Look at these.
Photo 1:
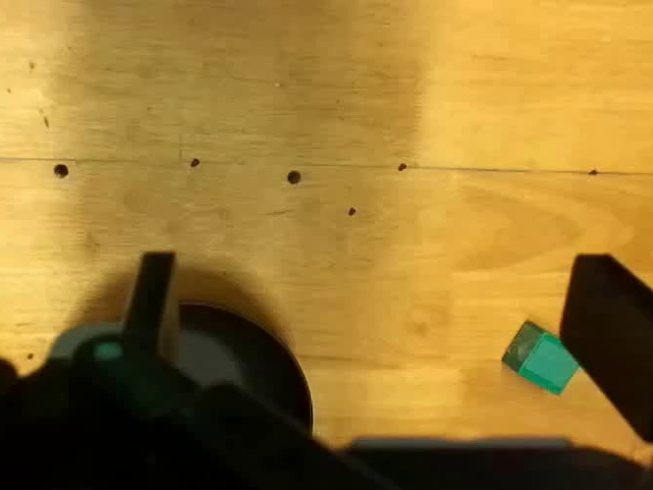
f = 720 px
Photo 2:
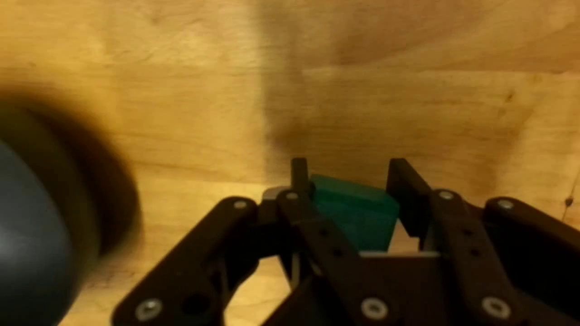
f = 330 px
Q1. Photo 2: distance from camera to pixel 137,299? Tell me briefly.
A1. Estimated at 7.6 centimetres.

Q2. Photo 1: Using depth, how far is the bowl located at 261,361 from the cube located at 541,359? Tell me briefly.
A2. Roughly 20.8 centimetres in a straight line.

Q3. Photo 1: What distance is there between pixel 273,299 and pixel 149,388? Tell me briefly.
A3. Close to 41.7 centimetres.

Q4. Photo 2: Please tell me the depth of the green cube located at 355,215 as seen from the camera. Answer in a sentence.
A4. That's 14.7 centimetres.

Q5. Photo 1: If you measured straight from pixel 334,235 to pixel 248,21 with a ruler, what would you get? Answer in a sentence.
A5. My estimate is 15.8 centimetres.

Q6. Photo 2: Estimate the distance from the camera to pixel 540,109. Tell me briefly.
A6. Roughly 19.7 centimetres from the viewpoint.

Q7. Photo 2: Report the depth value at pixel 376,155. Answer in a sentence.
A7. The depth is 21.8 centimetres.

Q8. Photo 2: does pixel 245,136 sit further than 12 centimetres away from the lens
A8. yes

